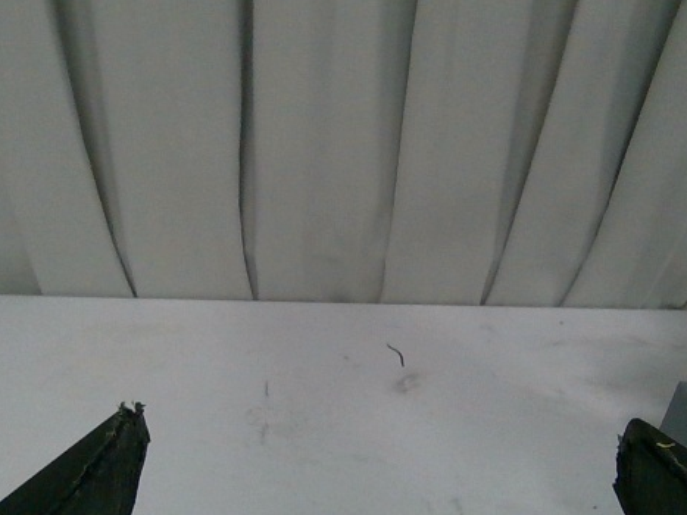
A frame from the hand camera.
Checking point (364, 149) against point (427, 458), the one with less depth is point (427, 458).
Between point (87, 449) and point (46, 384), the more distant from the lens is point (46, 384).
Point (364, 149) lies at a distance from point (333, 155) of about 3 centimeters.
By my estimate, point (422, 239) is 56 centimeters from the camera.
